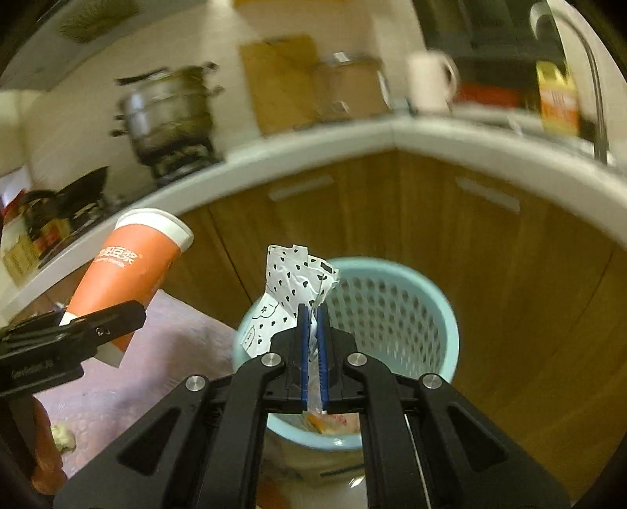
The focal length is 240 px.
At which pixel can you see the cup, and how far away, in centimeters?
(133, 270), 12.9 centimeters

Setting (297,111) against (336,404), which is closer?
(336,404)

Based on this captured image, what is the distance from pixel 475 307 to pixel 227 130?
1.04 meters

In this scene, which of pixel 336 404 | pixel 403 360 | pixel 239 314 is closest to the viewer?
pixel 336 404

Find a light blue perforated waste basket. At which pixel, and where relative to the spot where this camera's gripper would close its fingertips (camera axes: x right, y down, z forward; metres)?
(392,309), offset (0.125, 0.050, 0.231)

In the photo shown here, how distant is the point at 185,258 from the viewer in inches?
18.94

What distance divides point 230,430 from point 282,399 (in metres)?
0.02

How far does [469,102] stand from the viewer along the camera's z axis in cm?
67.6

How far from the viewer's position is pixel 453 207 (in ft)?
1.39

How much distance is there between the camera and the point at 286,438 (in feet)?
0.57

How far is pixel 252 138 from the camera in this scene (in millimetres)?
903

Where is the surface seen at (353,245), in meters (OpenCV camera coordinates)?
(0.106, -0.024, 0.622)

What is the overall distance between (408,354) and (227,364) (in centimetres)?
28.7

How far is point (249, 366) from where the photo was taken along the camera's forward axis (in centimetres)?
7.4

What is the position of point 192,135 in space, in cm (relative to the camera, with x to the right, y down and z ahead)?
(-33.3, -33.3, 55.1)

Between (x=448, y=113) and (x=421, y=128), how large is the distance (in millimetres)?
379

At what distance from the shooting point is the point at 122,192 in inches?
31.09

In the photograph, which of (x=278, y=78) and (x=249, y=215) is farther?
(x=278, y=78)

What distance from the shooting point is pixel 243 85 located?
777 millimetres
